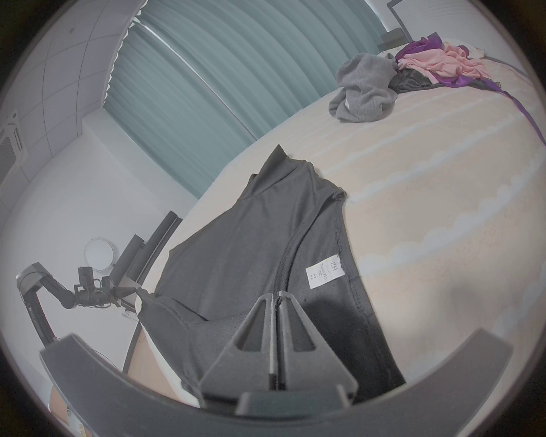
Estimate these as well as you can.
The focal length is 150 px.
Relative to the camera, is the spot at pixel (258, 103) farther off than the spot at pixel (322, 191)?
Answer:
Yes
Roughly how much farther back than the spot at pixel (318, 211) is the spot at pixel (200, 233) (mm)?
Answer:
245
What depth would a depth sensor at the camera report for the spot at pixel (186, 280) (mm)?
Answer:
270
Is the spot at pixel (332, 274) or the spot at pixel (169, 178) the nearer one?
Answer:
spot at pixel (332, 274)
